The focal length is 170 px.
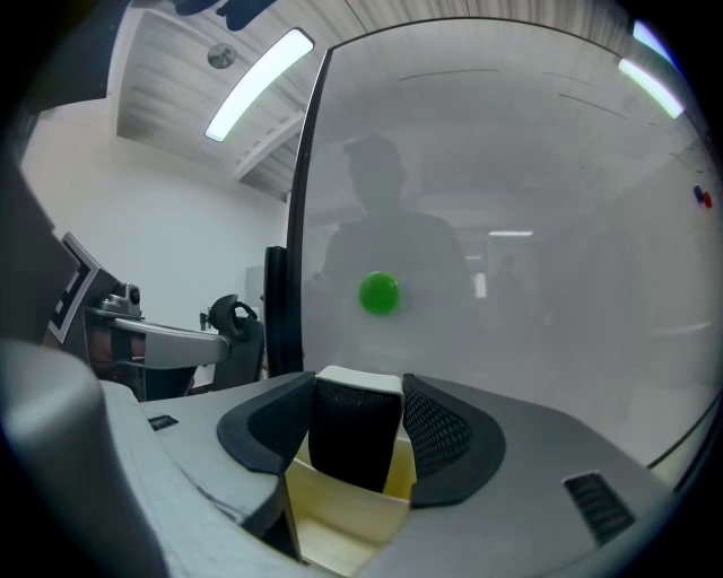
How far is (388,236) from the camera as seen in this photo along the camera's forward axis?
0.130 metres

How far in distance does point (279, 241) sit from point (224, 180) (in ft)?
4.327

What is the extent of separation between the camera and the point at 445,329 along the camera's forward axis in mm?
108

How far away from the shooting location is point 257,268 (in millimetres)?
2086

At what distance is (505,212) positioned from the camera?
0.095 m

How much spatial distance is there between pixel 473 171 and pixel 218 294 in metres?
2.702

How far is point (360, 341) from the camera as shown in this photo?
13.3 cm

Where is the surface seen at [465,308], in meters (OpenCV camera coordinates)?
(0.069, 0.014, 0.103)

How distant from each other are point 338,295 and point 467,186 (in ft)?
0.444

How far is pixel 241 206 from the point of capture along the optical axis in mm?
2135

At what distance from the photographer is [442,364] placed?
0.352 feet

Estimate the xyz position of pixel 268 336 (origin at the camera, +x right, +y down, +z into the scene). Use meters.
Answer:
(-0.090, 0.047, 0.149)

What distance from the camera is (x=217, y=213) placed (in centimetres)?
185.4

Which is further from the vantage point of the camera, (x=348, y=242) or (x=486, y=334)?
(x=348, y=242)

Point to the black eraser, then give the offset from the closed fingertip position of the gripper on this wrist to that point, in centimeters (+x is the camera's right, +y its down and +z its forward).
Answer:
(355, 435), offset (0.3, 3.5, -2.4)

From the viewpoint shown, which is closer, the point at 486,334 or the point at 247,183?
the point at 486,334

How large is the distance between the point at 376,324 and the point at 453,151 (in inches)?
6.22

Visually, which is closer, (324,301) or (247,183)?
(324,301)
